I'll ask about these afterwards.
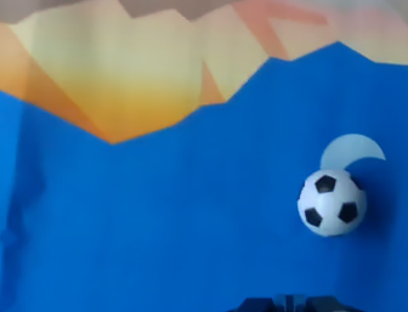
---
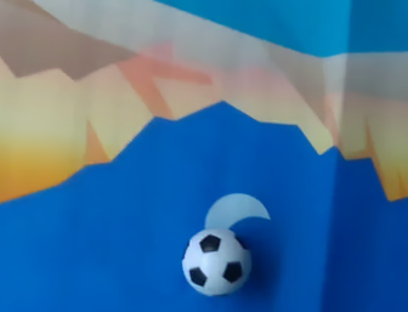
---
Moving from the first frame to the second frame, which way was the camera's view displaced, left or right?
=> Right.
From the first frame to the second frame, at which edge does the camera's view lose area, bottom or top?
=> Bottom.
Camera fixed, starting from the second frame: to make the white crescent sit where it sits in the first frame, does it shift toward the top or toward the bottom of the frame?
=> Toward the top.
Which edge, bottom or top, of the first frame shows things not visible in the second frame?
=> Bottom.
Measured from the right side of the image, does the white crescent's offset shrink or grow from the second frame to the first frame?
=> Shrink.
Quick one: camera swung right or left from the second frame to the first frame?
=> Left.
